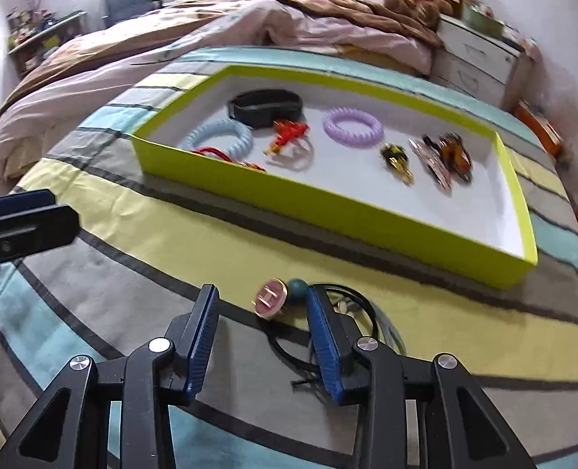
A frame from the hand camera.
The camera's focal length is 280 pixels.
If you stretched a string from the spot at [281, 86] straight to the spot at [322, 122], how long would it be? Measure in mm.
64 mm.
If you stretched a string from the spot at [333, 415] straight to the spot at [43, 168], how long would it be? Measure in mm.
315 mm.
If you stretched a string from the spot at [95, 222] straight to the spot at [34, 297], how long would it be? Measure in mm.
72 mm.
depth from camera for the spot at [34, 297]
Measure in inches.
4.6 in.
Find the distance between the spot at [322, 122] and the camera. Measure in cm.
22.6 cm.
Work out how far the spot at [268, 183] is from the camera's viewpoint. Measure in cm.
14.4 cm.
